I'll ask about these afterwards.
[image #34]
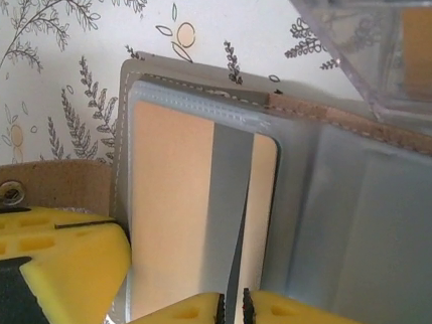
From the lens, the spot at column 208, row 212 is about 11 centimetres away.
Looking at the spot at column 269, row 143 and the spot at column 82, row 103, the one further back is the spot at column 82, row 103.
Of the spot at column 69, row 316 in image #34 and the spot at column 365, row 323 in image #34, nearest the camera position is the spot at column 365, row 323 in image #34.
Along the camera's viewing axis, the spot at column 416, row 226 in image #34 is 7 centimetres out.
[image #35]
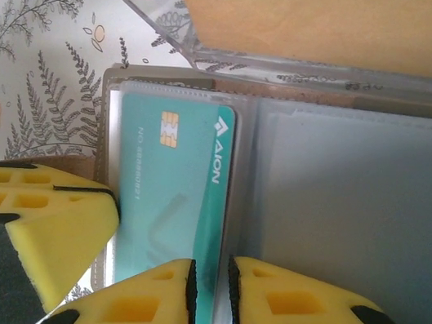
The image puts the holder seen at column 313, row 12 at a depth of 6 centimetres.
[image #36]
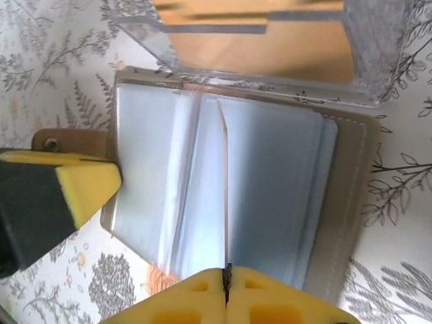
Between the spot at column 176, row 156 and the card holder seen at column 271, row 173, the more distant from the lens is the spot at column 176, row 156.
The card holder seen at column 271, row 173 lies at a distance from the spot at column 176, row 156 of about 5 centimetres.
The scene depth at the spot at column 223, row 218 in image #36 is 15 centimetres.
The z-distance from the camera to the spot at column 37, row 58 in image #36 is 29 centimetres.
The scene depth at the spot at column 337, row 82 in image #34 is 9 centimetres.
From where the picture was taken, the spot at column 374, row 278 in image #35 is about 7 centimetres away.
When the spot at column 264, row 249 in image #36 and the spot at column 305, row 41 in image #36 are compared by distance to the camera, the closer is the spot at column 305, row 41 in image #36.
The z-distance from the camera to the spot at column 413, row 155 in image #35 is 7 centimetres.
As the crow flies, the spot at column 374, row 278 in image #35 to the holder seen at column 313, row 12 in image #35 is 6 centimetres.
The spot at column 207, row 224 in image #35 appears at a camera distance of 9 centimetres.
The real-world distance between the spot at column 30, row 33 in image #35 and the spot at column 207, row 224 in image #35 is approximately 16 centimetres.
